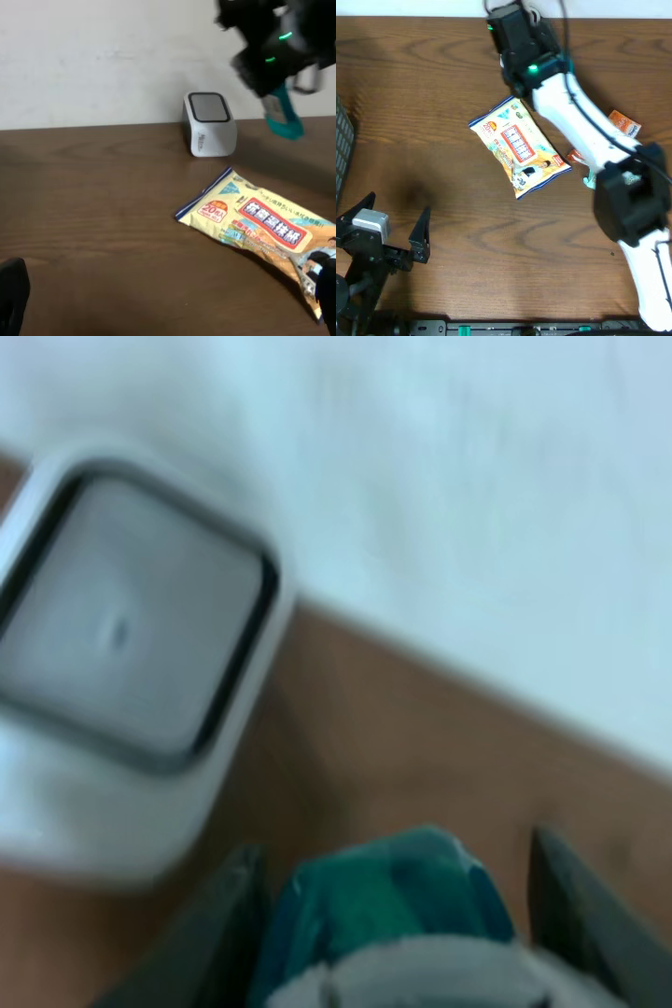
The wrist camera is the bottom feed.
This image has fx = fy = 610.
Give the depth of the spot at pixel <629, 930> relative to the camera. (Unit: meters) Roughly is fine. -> The depth of the spot at pixel <629, 930> is 0.06 meters.
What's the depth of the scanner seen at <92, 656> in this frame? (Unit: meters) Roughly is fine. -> From the lens, the scanner seen at <92, 656> is about 0.19 meters away.
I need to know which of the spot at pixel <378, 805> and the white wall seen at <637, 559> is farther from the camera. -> For the spot at pixel <378, 805> versus the white wall seen at <637, 559>, the deeper object is the spot at pixel <378, 805>.
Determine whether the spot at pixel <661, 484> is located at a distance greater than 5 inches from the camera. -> Yes
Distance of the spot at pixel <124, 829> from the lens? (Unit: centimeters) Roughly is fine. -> The distance between the lens and the spot at pixel <124, 829> is 18 centimeters.
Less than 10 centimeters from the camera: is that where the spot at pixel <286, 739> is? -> No
